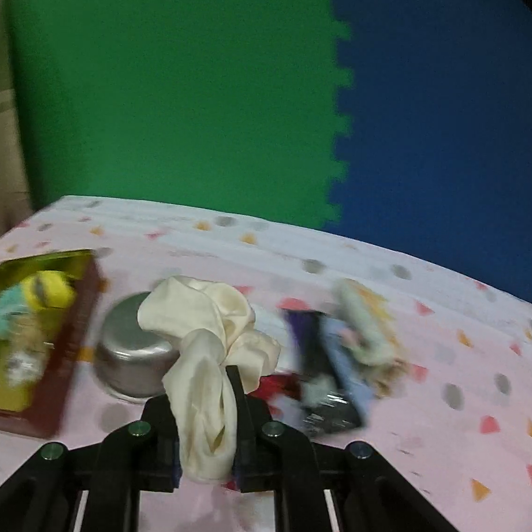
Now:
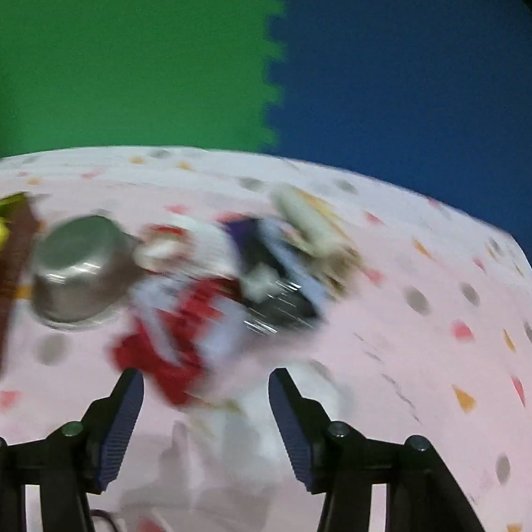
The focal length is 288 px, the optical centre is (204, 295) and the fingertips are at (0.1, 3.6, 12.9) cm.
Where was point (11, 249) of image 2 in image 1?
[76, 310]
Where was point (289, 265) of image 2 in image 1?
[345, 373]
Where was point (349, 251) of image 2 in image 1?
[398, 362]
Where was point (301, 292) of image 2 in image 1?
[352, 403]
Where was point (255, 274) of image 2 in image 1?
[315, 380]
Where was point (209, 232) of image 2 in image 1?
[272, 322]
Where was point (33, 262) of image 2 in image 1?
[96, 324]
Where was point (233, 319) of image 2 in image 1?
[288, 415]
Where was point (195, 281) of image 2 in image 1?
[257, 377]
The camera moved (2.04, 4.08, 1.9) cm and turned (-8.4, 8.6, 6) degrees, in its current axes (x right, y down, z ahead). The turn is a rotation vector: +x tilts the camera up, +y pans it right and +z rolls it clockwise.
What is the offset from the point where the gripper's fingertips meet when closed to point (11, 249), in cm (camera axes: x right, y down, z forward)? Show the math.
Same point in image 1: (76, 310)
Lens distortion: too large to triangulate
Estimated depth ~ 25.0 cm
Right of the camera ~ -20.2 cm
Down from the camera ~ -4.8 cm
From the fingertips = (right, down, depth) - fingertips = (-20.2, -4.8, 25.0) - (0.1, 3.6, 12.9) = (-20.3, -8.4, 12.1) cm
Between the fingers? no
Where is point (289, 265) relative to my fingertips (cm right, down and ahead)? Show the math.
Same point in image 1: (345, 373)
Lens distortion: too large to triangulate
Estimated depth ~ 20.4 cm
Right of the camera ~ 6.3 cm
Down from the camera ~ -2.2 cm
From the fingertips = (right, down, depth) - fingertips = (6.3, -2.2, 20.4) - (0.1, 3.6, 12.9) = (6.2, -5.8, 7.5) cm
Between the fingers? no
